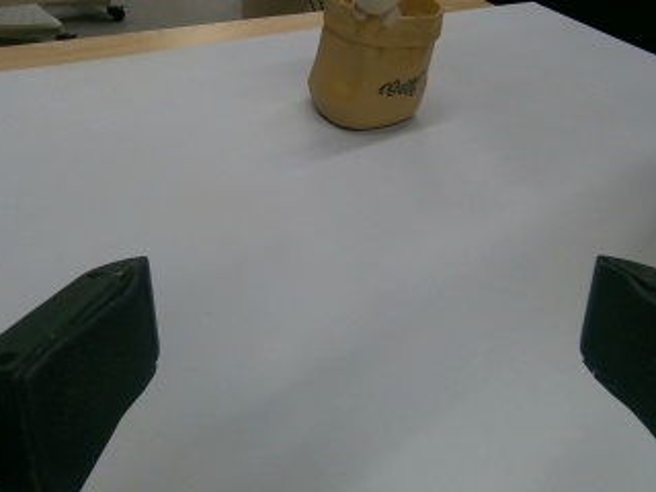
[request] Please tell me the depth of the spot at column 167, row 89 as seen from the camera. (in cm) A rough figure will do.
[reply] ~33 centimetres
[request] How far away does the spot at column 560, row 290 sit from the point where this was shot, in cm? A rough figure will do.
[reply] ~23 centimetres
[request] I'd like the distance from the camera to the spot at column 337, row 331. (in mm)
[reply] ~197 millimetres
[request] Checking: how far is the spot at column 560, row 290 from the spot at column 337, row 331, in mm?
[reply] ~123 millimetres
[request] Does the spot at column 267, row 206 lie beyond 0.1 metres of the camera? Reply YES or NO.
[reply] YES
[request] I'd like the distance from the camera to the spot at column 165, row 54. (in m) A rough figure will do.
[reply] ~0.37 metres
